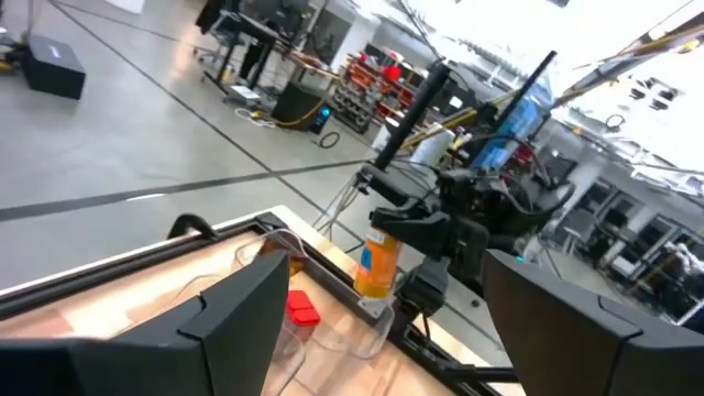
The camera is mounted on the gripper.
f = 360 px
> How distant is the jar near (376, 267) from the gripper fingertips?
(A) 14.1 inches
(B) 9.6 inches
A
